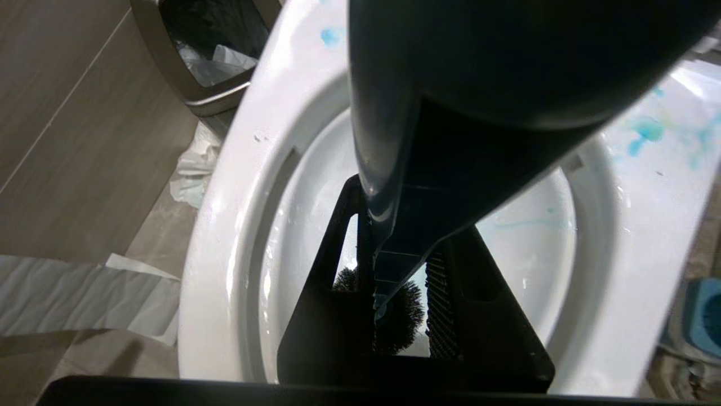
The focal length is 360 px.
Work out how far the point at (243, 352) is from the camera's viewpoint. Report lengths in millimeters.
269 mm
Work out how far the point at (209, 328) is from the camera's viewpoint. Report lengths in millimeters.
261 mm
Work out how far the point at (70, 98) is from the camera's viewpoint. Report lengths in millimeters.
484 mm
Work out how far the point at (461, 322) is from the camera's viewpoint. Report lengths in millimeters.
76 mm
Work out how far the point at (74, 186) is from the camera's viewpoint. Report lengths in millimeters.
540 mm
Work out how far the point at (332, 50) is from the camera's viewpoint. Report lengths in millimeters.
313 mm
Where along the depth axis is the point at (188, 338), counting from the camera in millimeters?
259 mm
